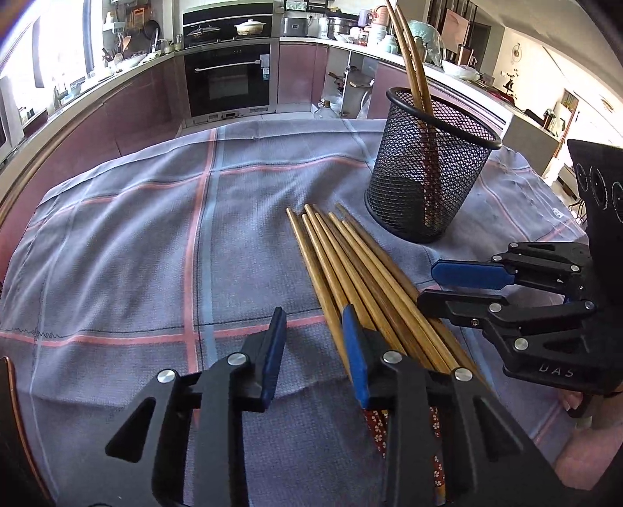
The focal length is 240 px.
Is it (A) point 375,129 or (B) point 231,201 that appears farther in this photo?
(A) point 375,129

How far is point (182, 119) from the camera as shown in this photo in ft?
5.692

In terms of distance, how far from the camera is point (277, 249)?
156mm

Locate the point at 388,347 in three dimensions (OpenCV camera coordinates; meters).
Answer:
(0.030, 0.038, 0.087)

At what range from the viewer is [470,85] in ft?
1.925

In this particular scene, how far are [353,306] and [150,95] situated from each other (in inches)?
63.22

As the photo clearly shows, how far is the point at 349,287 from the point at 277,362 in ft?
0.216

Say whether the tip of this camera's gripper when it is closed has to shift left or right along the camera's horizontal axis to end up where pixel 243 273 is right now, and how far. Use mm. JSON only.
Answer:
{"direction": "left", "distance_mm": 43}

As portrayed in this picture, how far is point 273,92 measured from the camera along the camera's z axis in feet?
6.104

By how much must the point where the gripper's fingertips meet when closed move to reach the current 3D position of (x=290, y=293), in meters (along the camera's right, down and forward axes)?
(-0.013, -0.011, 0.009)

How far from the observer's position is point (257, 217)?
0.172 m

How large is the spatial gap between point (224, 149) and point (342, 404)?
24.7 centimetres

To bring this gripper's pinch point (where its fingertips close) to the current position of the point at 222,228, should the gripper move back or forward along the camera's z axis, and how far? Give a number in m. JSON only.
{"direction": "forward", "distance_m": 0.032}

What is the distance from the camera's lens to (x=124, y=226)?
0.154m

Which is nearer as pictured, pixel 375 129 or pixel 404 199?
pixel 404 199

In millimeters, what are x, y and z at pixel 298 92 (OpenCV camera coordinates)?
(-149, -1522, 1926)

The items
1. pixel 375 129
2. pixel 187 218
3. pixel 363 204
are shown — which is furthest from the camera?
pixel 375 129

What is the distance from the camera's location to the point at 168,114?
1.378 meters

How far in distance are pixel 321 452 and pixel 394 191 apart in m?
0.167

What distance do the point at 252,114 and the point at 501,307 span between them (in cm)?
241.7

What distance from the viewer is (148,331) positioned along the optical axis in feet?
0.363

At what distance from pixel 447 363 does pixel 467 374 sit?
0.164 feet

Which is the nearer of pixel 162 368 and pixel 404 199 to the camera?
pixel 162 368

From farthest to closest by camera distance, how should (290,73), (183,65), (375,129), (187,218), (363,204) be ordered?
(290,73) → (183,65) → (375,129) → (363,204) → (187,218)

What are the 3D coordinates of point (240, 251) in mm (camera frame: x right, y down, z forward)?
(-48, 0, 153)

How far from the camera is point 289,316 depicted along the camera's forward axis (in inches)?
5.14

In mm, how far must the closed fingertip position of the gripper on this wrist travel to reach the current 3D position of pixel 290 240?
56
